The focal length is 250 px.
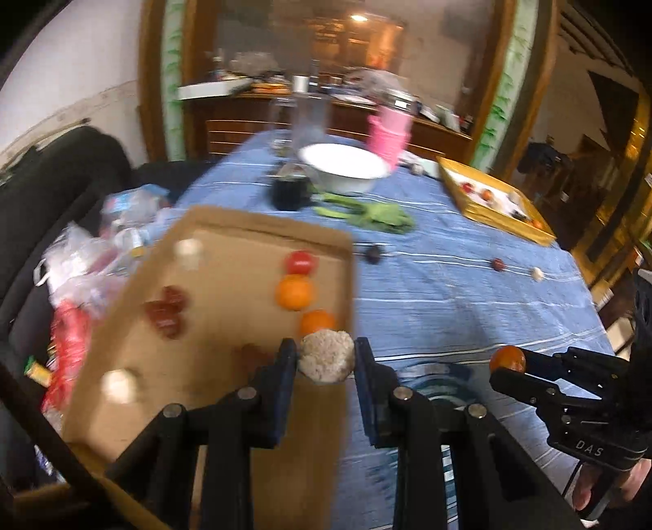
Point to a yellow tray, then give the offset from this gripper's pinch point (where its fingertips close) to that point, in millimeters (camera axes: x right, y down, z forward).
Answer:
(495, 200), offset (414, -227, 344)

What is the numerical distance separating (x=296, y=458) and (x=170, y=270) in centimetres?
22.2

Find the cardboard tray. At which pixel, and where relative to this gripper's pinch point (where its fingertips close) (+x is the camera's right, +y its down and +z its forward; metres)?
(228, 285), offset (-0.095, -0.029, 0.109)

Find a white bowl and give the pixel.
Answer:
(344, 167)

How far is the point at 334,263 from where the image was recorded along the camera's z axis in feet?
0.943

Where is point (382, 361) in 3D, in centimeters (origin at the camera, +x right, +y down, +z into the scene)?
(5.5, 7.4, 21.8)

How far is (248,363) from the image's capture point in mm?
182

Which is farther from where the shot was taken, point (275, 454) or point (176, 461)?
point (275, 454)

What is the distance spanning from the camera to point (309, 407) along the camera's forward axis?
0.178m

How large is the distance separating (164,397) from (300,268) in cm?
17.5

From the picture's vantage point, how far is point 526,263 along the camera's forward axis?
37.6 centimetres

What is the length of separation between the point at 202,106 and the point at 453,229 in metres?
1.003

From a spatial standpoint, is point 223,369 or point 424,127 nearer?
point 223,369

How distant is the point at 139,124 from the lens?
86.0 centimetres

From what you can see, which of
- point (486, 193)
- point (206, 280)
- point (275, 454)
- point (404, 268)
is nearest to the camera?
point (275, 454)

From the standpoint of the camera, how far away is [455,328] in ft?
0.828

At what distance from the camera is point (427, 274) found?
0.986 feet

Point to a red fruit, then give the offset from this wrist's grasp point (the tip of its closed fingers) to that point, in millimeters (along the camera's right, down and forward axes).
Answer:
[300,262], offset (-22, -52, 118)

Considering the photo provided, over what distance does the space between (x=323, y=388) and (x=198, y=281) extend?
0.161 metres

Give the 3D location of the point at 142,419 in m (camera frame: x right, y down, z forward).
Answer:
(-0.143, 0.110, 0.136)

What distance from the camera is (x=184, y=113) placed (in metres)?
0.762
